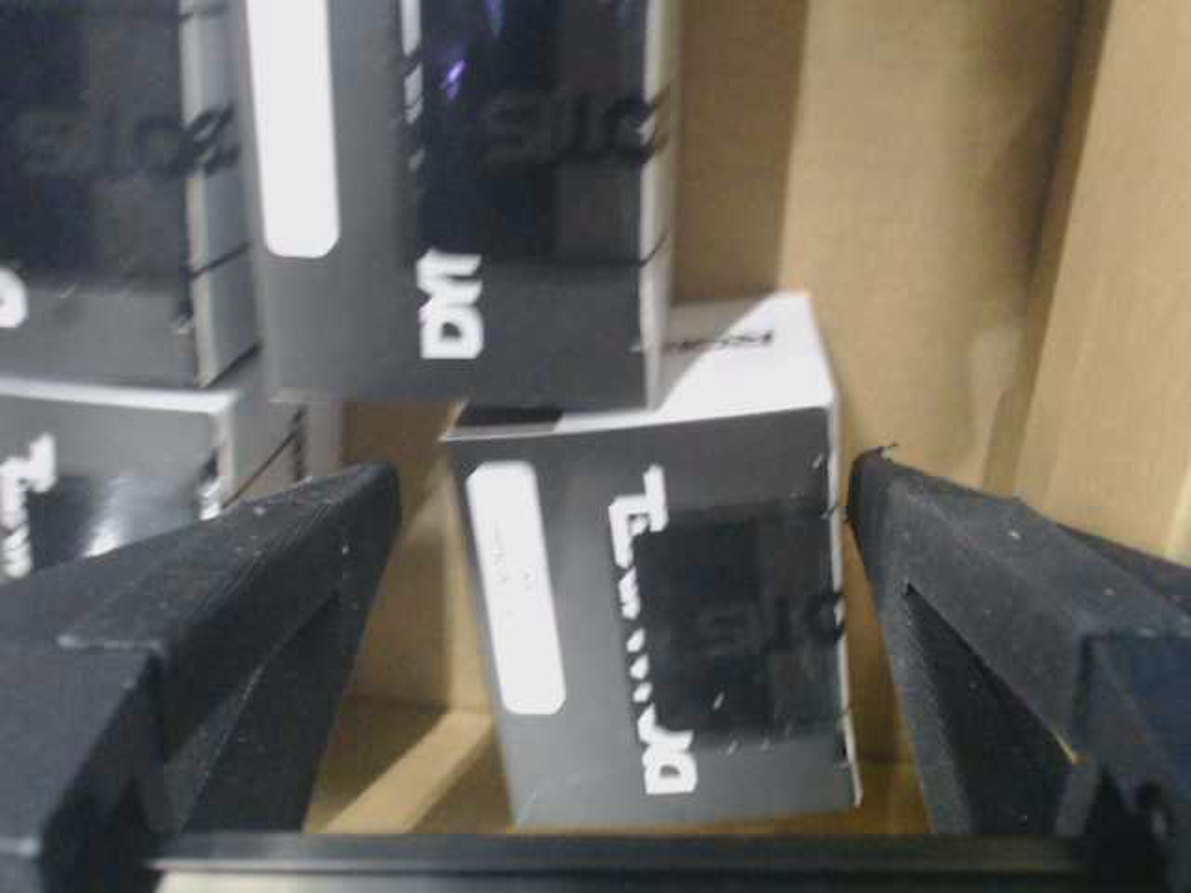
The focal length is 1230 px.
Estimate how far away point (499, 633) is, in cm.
16.3
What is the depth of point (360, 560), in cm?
14.3
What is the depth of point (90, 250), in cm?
14.3
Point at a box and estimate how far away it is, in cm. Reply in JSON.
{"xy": [655, 547], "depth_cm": 15.5}
